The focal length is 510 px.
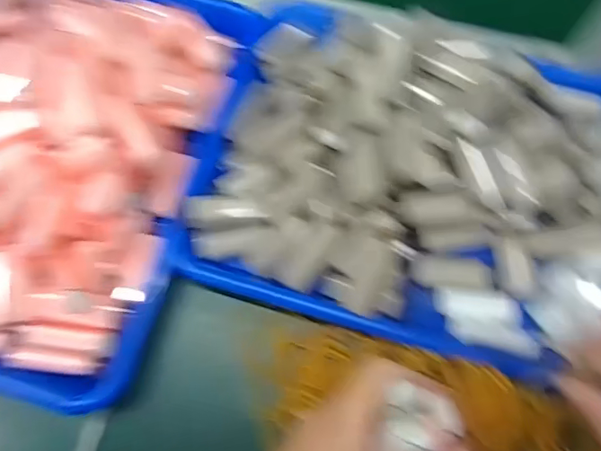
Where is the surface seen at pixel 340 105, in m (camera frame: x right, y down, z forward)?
(0.028, -0.086, 0.362)

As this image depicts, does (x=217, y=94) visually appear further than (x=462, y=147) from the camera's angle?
Yes

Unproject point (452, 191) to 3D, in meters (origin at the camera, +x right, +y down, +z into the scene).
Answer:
(0.102, -0.023, 0.336)

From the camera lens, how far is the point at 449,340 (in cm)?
34.6

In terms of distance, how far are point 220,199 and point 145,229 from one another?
0.059 meters

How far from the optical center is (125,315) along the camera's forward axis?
1.127 feet

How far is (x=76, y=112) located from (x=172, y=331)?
0.168 m

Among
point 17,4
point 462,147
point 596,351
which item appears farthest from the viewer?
point 17,4

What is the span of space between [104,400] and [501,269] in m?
0.284

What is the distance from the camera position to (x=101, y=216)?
1.148 feet

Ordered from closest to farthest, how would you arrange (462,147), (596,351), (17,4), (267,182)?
(596,351)
(462,147)
(267,182)
(17,4)

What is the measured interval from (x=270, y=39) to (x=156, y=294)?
0.219 metres

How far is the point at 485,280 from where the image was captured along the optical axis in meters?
0.360

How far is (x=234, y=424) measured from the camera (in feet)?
1.217

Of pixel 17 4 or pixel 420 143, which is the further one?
pixel 17 4

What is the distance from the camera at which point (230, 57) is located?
1.326 feet

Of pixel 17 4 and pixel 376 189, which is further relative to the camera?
pixel 17 4

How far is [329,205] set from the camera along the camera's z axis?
35.4 centimetres

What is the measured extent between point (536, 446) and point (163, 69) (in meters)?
0.370

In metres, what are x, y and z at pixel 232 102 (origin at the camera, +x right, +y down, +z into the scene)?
(-0.053, -0.096, 0.396)

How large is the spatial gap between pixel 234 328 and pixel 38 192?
0.542 ft

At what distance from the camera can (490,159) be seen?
329 millimetres

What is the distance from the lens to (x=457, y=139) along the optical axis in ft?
1.087
